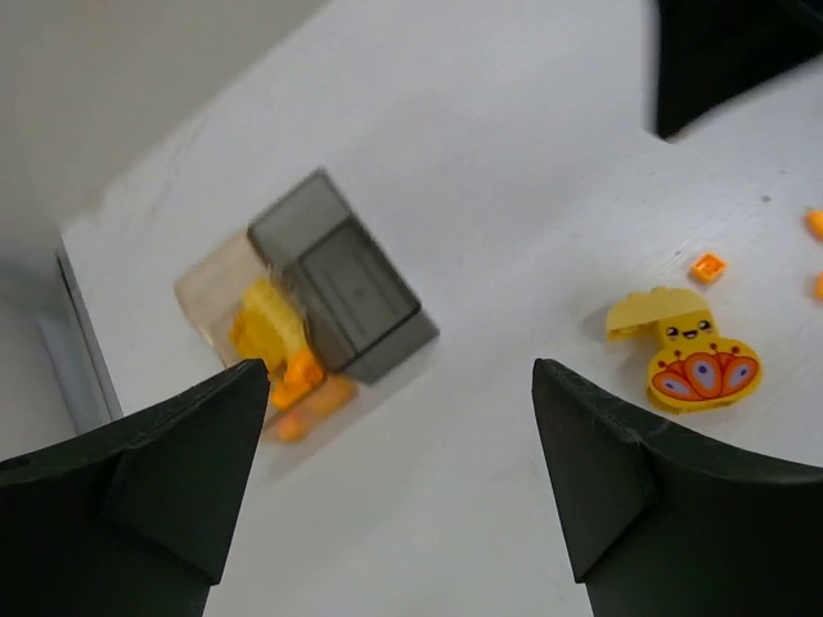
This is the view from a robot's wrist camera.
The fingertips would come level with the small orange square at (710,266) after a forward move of 0.161 m.
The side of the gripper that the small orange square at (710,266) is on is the right.
